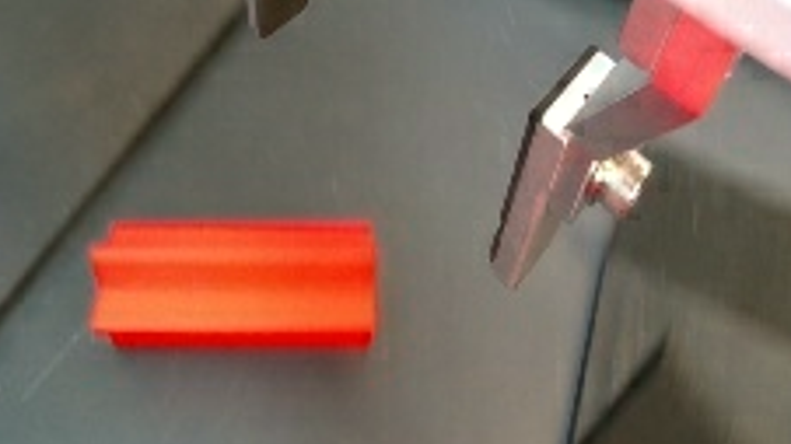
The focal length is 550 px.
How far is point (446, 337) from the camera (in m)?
0.22
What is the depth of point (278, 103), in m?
0.28
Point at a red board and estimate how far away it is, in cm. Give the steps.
Position in the image: (204, 284)
Edges: (99, 284), (372, 284)
Span in the image = 372 − 99 = 273 px
Real span ≈ 9.9 cm
Distance = focal length × real span ÷ span in the image = 550 × 9.9 ÷ 273 = 19.9 cm
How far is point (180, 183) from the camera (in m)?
0.25
